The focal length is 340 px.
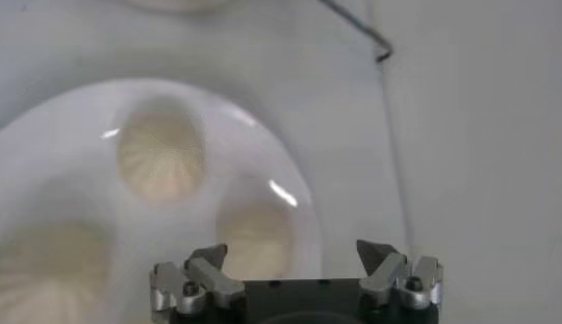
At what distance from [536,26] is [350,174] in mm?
249

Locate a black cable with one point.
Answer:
[360,25]

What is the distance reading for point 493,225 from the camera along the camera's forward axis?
368 millimetres

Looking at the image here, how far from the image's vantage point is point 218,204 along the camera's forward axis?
355 millimetres

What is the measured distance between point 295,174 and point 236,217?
81 mm

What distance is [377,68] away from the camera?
53.2 centimetres

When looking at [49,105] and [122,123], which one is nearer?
[49,105]

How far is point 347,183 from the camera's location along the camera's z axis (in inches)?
17.64

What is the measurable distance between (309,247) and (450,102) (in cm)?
24.7

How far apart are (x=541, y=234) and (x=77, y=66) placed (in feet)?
1.55

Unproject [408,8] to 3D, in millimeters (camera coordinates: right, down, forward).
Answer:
(180, -216, 489)

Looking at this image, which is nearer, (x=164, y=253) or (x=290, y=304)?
(x=290, y=304)

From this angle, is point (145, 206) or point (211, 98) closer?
point (145, 206)

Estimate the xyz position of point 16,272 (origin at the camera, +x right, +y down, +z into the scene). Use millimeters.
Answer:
(-201, 84, 256)

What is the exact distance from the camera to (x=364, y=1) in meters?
0.55

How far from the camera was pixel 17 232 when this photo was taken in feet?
0.86

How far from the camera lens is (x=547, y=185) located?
32.4 cm

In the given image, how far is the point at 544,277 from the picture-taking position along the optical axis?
12.68 inches
